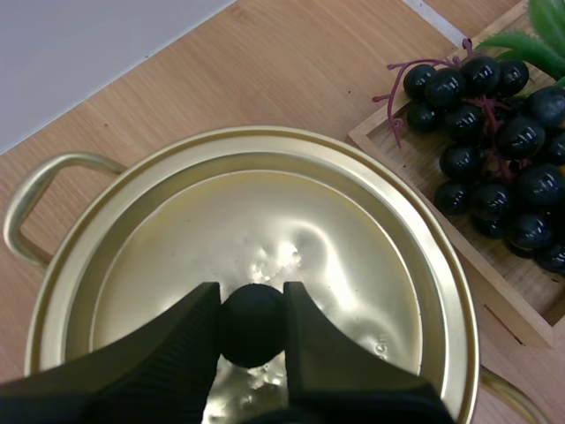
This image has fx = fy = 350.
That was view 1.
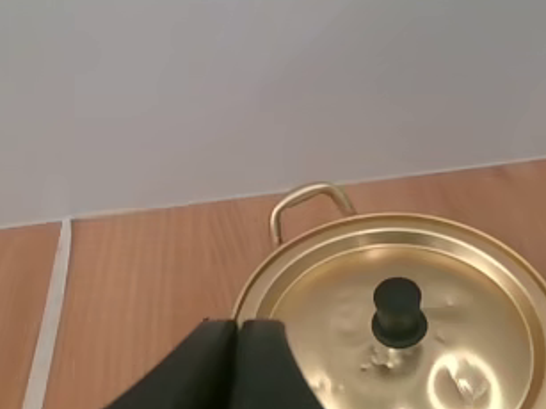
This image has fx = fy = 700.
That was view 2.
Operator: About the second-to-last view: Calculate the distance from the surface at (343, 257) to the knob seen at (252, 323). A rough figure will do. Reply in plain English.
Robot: roughly 48 millimeters
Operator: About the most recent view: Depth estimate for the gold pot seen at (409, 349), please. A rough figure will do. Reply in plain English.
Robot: About 332 millimeters from the camera.
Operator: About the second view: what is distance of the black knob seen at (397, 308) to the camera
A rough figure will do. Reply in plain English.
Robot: Around 324 millimeters.
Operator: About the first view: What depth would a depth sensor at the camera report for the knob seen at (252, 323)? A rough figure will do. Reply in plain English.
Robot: It's roughly 114 millimeters from the lens.
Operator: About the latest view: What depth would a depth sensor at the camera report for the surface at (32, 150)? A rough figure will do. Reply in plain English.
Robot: Looks like 500 millimeters.
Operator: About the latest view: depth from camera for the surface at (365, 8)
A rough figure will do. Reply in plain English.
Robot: It's roughly 442 millimeters from the lens.
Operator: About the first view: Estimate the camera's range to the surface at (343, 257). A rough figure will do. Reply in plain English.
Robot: I'd estimate 142 millimeters.
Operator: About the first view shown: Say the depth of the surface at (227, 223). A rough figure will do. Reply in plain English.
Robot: Its depth is about 145 millimeters.
